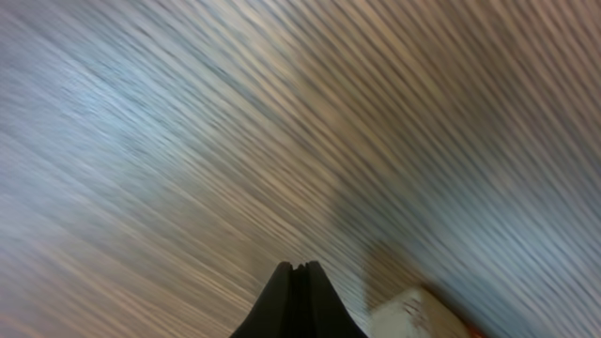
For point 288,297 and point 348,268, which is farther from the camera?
point 348,268

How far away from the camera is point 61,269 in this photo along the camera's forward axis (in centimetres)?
14.2

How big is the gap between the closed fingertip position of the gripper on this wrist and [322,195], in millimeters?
30

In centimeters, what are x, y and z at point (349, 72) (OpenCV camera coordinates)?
(1.5, -2.9, 9.1)

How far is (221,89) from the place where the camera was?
0.097m

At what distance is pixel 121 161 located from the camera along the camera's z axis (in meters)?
0.112

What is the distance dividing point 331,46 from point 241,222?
0.237 ft

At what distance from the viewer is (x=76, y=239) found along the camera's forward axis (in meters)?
0.132

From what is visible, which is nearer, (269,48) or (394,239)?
(269,48)

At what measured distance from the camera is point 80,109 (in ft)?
0.343

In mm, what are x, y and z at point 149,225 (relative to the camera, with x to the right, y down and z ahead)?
(-62, 23, 125)

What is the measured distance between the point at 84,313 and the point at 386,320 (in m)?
0.150

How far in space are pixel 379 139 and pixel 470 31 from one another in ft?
0.127

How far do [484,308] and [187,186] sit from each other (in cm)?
13.2

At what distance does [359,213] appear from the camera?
0.369 feet

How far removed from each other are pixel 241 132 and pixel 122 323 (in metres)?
0.129

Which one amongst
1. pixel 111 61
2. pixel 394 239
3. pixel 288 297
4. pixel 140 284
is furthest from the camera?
pixel 140 284

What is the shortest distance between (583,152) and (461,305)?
0.075m

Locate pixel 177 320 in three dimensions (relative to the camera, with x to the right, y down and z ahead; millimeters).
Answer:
(-61, 75, 151)

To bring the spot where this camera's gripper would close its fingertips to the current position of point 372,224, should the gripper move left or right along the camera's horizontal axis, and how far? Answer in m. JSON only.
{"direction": "right", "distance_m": 0.028}

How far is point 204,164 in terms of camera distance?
110 mm

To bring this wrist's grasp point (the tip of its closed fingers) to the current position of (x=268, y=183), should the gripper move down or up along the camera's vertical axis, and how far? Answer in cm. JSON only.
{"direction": "up", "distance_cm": 2.9}

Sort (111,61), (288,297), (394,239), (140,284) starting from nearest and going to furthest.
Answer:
1. (288,297)
2. (111,61)
3. (394,239)
4. (140,284)

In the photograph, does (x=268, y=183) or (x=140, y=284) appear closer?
(x=268, y=183)

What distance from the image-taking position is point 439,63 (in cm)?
8.7

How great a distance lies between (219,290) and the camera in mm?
138

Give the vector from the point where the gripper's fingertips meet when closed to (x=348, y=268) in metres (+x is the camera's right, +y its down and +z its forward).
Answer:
(0.021, 0.007, 0.030)
